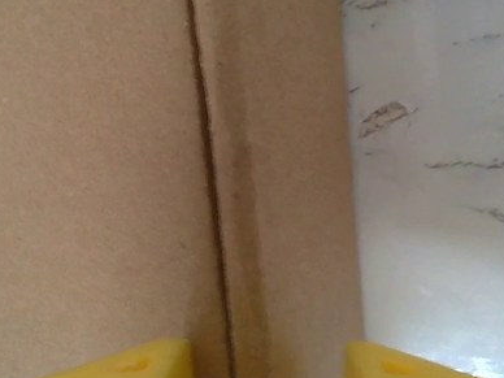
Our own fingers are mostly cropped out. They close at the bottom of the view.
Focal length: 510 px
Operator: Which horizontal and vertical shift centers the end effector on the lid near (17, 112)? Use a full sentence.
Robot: Lining the jaws up with the lid near (17, 112) requires a translation of 5.4 centimeters to the left and 3.7 centimeters up.
